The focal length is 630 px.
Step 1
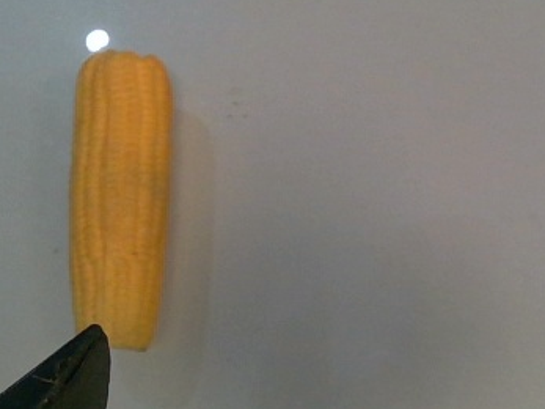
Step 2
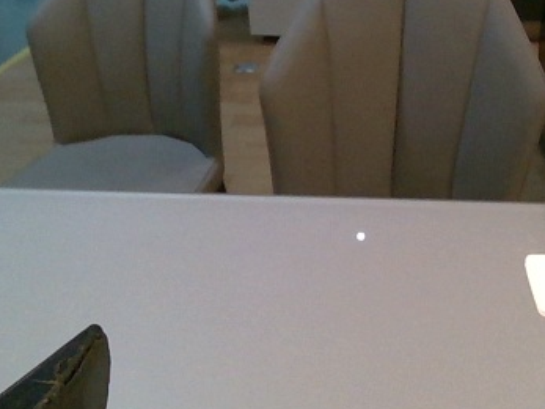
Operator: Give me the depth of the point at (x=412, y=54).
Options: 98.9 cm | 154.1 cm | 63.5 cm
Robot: 98.9 cm
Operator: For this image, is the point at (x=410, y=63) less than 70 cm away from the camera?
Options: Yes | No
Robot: No
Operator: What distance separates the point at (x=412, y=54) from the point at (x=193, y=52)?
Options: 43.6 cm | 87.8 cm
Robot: 43.6 cm
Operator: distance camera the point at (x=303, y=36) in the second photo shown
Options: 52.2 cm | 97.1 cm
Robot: 97.1 cm
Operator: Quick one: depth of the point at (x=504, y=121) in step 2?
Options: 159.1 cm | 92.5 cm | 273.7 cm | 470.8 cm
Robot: 92.5 cm
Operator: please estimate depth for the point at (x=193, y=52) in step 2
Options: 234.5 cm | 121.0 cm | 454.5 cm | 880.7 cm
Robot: 121.0 cm
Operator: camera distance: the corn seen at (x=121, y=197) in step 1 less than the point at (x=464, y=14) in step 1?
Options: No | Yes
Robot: Yes
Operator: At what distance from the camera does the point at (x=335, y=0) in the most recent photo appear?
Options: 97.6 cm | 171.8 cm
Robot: 97.6 cm
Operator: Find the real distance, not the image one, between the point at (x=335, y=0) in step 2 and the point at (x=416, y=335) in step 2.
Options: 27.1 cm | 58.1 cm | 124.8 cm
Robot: 58.1 cm
